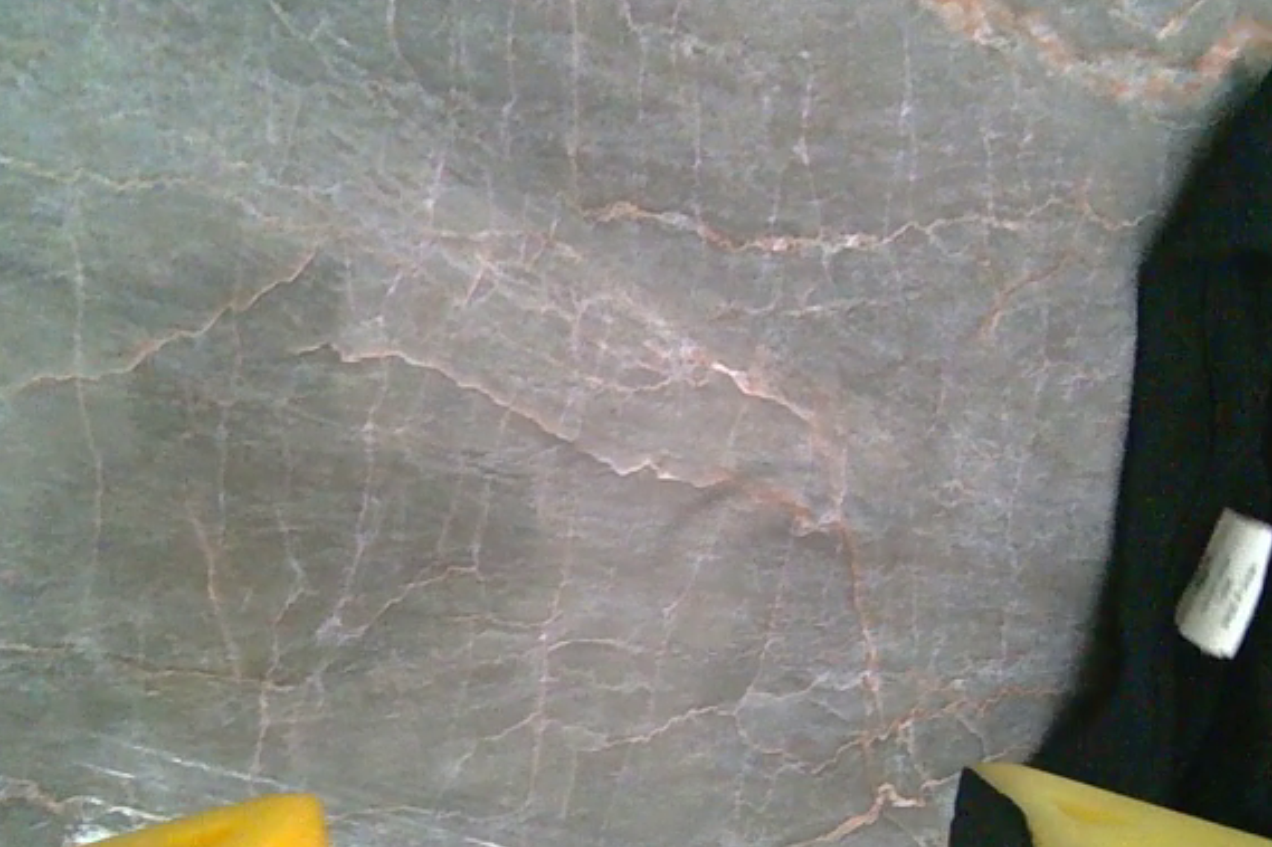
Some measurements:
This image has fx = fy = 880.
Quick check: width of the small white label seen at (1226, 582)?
0.6 inches

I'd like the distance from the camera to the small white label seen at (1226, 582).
8.3 inches

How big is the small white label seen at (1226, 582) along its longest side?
1.3 inches

